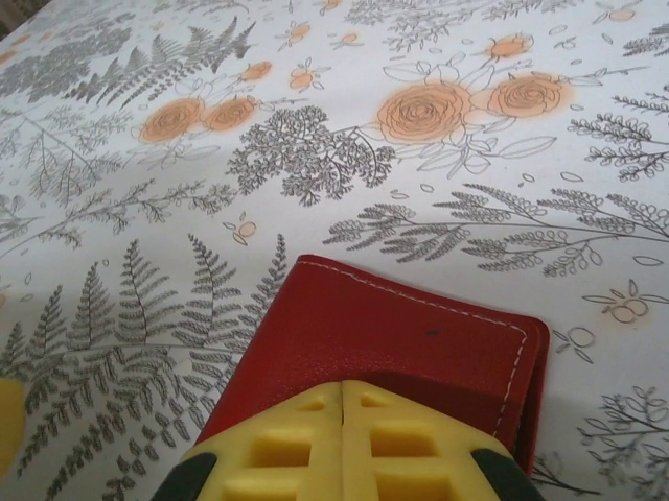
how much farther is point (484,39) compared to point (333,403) It's 0.122 m farther away.
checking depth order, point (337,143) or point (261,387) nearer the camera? Point (261,387), by the look of it.
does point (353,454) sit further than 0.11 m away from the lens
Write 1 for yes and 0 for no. 0
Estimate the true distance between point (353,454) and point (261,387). Close to 0.052 m.
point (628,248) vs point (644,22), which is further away point (644,22)
